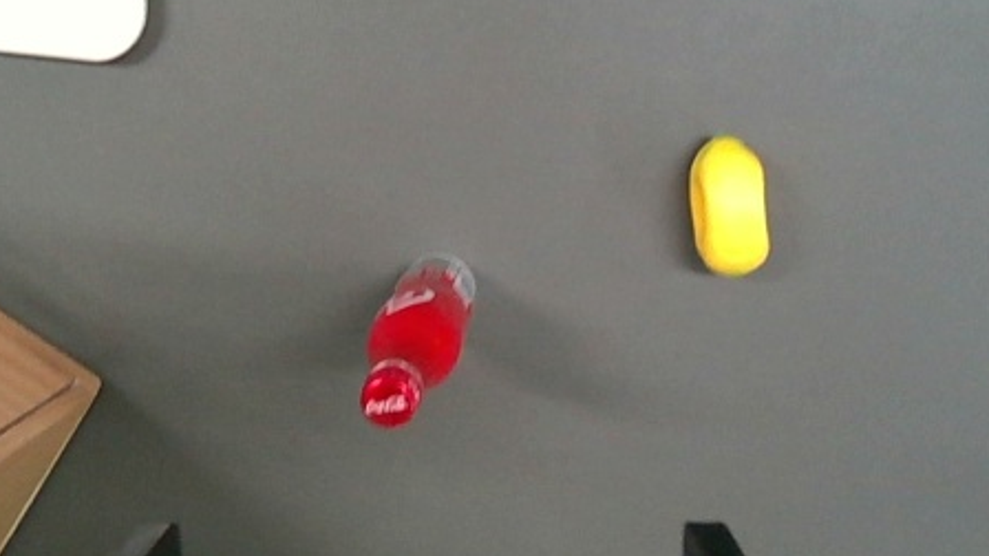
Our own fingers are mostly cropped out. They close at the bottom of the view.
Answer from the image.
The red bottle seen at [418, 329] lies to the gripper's left.
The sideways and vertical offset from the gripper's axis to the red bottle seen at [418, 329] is 2.3 cm left and 2.8 cm down.
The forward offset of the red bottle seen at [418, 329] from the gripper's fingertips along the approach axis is 29.6 cm.
